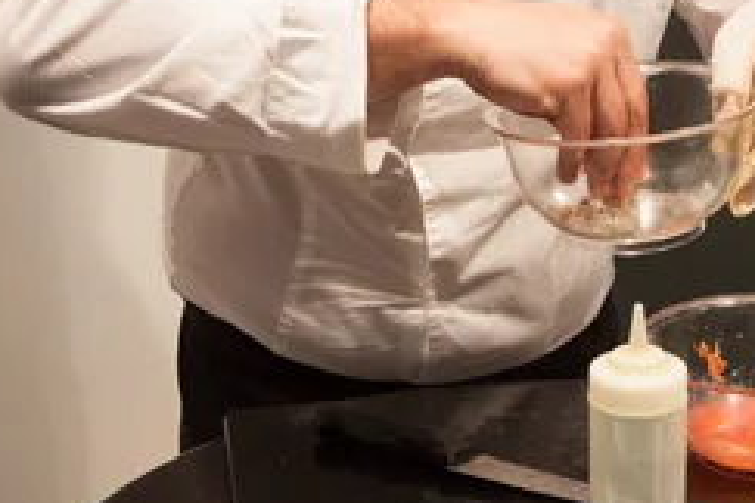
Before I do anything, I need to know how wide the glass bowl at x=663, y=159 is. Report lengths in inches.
5.6 in.
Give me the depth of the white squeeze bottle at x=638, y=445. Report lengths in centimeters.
164.8 cm.
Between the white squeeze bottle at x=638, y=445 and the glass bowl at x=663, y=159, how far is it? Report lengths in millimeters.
183 mm.
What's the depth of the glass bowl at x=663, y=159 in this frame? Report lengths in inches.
67.1 in.
